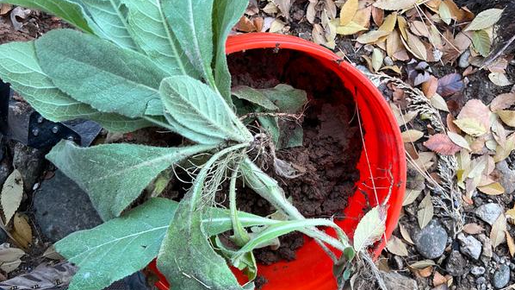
1. Tell me the distance between the spot at pixel column 7, row 122 and the rock at pixel column 62, row 208.
12.2cm
2. Find the depth of the rock at pixel column 62, row 208.
90.8cm
3. Please estimate how far the spot at pixel column 321, row 184 lies from the red plastic bucket at pixel column 369, row 188.
5.3cm
4. Work out how far the red plastic bucket at pixel column 369, row 188 is from the camera's viewpoint.
81.3cm
